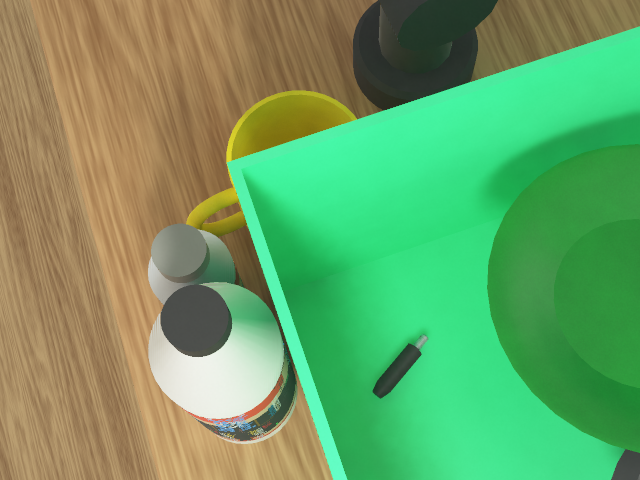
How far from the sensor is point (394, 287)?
2.061 feet

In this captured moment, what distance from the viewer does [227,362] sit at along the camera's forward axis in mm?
443

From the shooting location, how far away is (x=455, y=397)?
23.81 inches

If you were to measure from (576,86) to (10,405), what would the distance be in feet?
3.317

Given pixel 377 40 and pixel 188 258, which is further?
pixel 377 40

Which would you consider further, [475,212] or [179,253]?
[475,212]

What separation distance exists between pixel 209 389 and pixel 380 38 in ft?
0.954

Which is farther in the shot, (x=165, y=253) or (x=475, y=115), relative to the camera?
(x=165, y=253)

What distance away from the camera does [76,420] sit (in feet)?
4.140

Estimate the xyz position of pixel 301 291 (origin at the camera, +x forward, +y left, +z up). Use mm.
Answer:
(630, 12, -34)

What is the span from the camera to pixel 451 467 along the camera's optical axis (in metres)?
0.592

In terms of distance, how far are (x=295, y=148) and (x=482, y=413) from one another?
10.12 inches

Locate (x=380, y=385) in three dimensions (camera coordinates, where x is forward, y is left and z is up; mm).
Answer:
(599, -38, -91)

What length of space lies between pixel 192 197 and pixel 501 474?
10.74 inches

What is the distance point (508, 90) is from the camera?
44.3cm

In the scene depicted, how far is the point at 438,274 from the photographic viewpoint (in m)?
0.630

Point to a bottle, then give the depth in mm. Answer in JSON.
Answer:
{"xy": [224, 361], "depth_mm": 442}

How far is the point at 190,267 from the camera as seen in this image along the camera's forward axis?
1.674 feet
